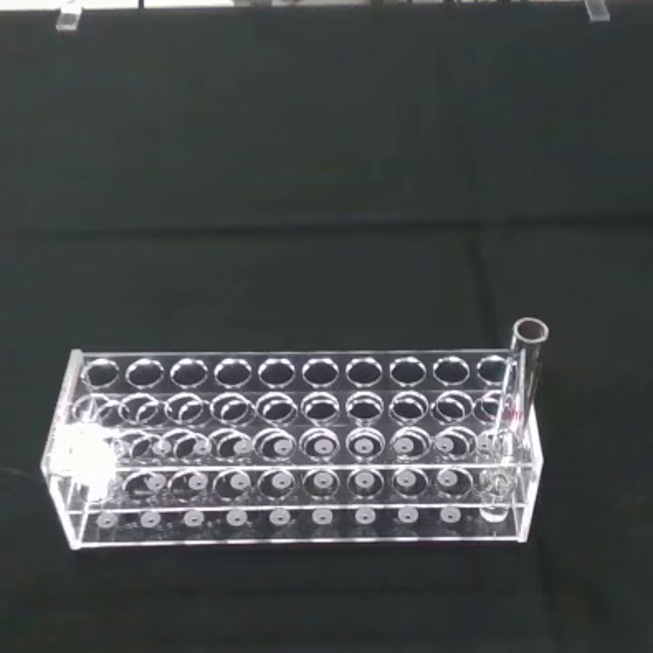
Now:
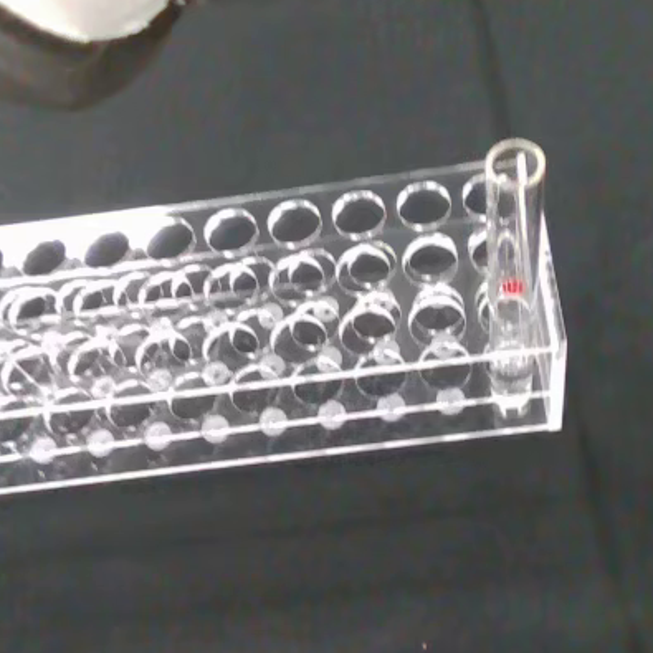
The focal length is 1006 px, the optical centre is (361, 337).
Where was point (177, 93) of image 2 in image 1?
[259, 290]
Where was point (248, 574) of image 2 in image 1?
[297, 618]
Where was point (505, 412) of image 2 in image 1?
[489, 519]
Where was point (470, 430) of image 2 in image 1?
[461, 534]
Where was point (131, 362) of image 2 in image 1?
[220, 463]
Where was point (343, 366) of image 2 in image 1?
[375, 481]
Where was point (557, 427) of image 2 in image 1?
[524, 539]
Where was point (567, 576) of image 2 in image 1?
[528, 638]
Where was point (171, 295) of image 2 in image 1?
[254, 419]
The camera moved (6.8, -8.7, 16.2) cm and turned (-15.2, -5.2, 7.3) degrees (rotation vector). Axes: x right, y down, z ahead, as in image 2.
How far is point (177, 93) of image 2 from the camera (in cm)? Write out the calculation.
Same point in image 1: (259, 290)
Lens distortion: small
With the camera's turn undone = (259, 290) rotated by (15.2, 5.2, -7.3) degrees = (325, 23)
Parallax in x = 325 - 177 = 148 px
Pixels from centre = 325 - 361 = -36 px
Depth = (focal length · move right - pixels from centre · move ahead) / parallax = (1006 · 6.8 - (-36) · 16.2) / 148 = (6840.8 - (-583.2)) / 148 = 7424 / 148 = 50.2 cm
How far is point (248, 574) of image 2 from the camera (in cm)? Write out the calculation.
Same point in image 1: (297, 618)
Lens distortion: small
With the camera's turn undone = (297, 618) rotated by (15.2, 5.2, -7.3) degrees = (408, 344)
Parallax in y = 344 - 574 = -230 px
Pixels from centre = 344 - 337 = 7 px
Depth = (focal length · move down - pixels from centre · move ahead) / parallax = (1006 · (-8.7) - 7 · 16.2) / (-230) = (-8752.2 - 113.4) / (-230) = -8865.6 / (-230) = 38.5 cm
